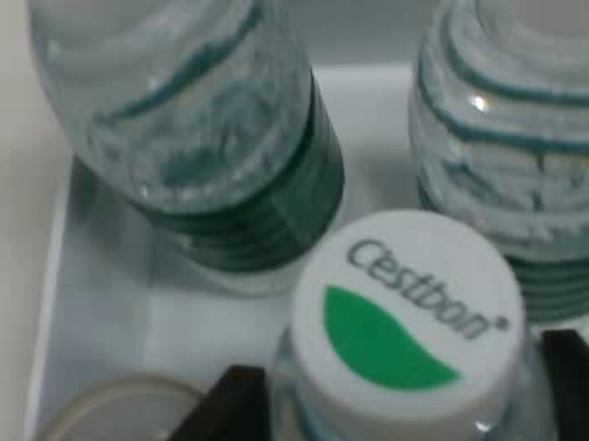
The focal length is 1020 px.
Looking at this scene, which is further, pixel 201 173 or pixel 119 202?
pixel 119 202

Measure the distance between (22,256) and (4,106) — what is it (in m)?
0.06

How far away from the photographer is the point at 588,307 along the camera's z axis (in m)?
0.28

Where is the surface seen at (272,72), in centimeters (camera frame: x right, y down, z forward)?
(-0.5, -3.2, 22.4)

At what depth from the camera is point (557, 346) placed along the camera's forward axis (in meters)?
0.18

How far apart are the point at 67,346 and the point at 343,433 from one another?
13.8 cm

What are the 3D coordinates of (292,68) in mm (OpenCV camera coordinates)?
(0, -34, 235)

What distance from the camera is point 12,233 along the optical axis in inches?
14.36

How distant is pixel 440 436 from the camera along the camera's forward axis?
153mm

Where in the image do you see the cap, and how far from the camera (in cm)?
(406, 324), 15.6 cm

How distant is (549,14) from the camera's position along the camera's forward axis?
0.539 feet

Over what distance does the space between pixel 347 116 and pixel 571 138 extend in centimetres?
16.7

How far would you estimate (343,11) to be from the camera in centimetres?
32.5

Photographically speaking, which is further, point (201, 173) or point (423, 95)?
point (201, 173)

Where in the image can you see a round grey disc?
[99,423]

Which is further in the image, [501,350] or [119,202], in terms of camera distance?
[119,202]

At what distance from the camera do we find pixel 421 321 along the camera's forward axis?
0.16m

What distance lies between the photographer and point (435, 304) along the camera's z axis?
15.7 cm

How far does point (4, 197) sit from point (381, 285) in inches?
9.52
